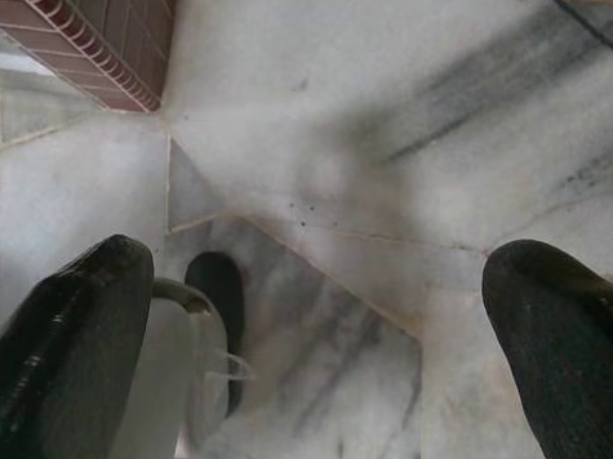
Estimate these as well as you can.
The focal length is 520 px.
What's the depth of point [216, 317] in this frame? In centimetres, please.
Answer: 32.1 cm
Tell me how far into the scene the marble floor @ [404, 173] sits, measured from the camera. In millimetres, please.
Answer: 635 mm
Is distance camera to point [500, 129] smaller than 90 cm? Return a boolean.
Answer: true
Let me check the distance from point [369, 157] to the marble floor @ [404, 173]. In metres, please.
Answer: 0.046 m
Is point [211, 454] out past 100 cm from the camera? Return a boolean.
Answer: false
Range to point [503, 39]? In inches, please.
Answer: 25.2 in
